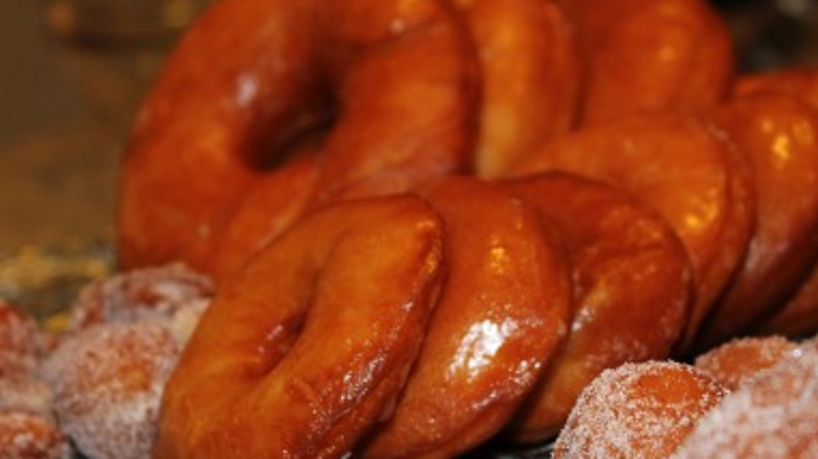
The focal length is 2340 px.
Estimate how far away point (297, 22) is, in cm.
53.9
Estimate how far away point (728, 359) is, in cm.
43.2
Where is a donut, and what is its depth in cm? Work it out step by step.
Location: (299, 86)
Edges: (119, 198), (454, 9)
Apparent size = √((454 − 119)² + (198 − 9)²) = 385 px
Real size ≈ 8.8 cm
Distance = focal length × real size ÷ apparent size = 2340 × 8.8 ÷ 385 = 53.5 cm
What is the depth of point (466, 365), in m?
0.419
